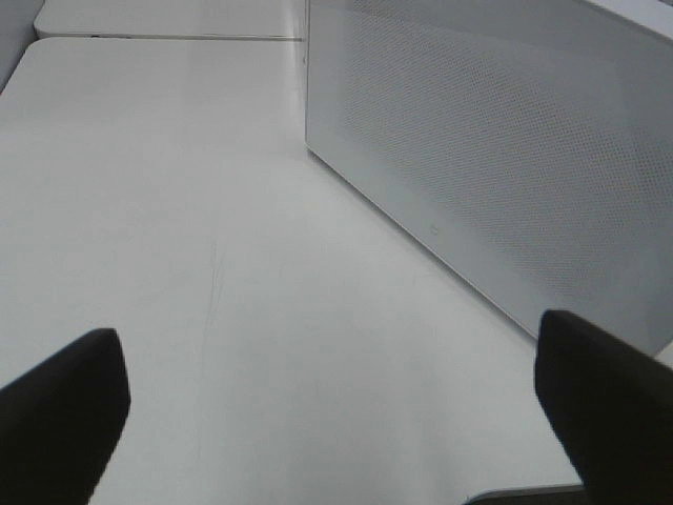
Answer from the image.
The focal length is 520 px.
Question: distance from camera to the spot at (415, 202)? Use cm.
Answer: ~46.6 cm

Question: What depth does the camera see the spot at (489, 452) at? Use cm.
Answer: ~36.9 cm

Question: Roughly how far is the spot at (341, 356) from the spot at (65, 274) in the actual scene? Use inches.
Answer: ~9.9 in

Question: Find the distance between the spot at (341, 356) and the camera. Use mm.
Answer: ~415 mm

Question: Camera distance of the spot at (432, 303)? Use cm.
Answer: ~45.3 cm

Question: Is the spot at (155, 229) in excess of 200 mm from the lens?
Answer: yep

